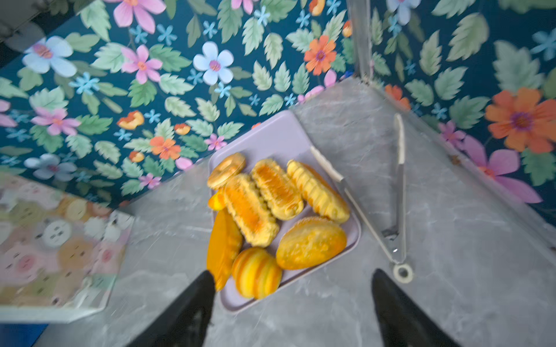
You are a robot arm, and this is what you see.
camera range to the surface at (x=212, y=223) (inches): 17.5
camera range to the surface at (x=83, y=315) (inches): 17.1
camera range to the surface at (x=72, y=245) (inches): 16.4
camera range to the surface at (x=217, y=49) (inches): 17.4
camera range to the surface at (x=402, y=197) (inches): 11.8
camera range to the surface at (x=174, y=252) (inches): 17.4
